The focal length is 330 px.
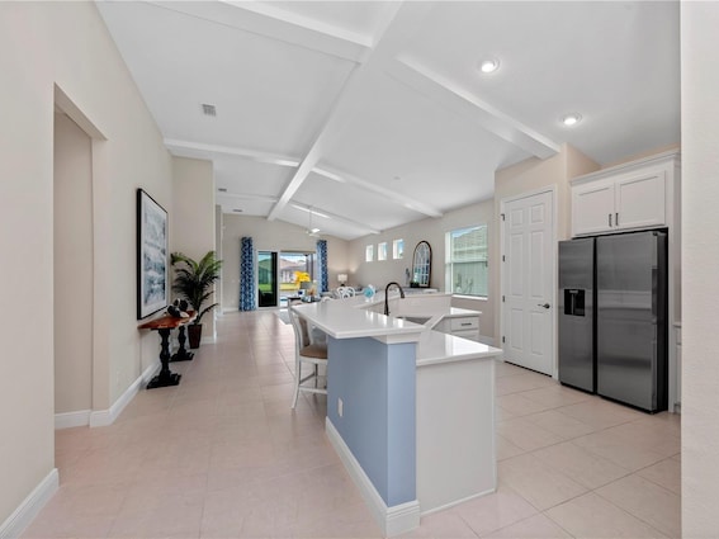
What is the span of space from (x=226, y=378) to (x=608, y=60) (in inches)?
184

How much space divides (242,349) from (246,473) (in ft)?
11.5

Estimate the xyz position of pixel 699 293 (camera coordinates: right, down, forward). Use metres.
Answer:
(0.79, 0.06, 0.77)

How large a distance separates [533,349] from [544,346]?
167mm

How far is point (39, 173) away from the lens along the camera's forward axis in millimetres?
1729

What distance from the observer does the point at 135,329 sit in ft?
10.8

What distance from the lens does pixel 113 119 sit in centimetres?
281

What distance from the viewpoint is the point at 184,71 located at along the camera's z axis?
328cm

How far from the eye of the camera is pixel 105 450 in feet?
7.43

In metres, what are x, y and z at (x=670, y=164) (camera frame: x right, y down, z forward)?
(2.70, -0.91, 2.87)

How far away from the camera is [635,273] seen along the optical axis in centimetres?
297

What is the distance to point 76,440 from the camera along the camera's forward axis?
7.88ft

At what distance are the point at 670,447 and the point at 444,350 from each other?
78.1 inches

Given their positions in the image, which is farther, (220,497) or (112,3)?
(112,3)

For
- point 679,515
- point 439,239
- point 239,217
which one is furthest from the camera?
point 239,217

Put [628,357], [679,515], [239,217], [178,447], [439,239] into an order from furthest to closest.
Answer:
1. [239,217]
2. [439,239]
3. [628,357]
4. [178,447]
5. [679,515]

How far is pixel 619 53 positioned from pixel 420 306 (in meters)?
2.64

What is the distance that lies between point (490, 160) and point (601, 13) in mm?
2204

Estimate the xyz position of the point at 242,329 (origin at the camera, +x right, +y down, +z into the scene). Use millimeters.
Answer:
(-2536, 1298, 7225)

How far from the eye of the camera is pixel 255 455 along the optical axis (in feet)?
7.21

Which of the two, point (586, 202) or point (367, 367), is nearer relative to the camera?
point (367, 367)

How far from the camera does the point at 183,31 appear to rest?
2746 mm

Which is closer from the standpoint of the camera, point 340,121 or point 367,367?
point 367,367
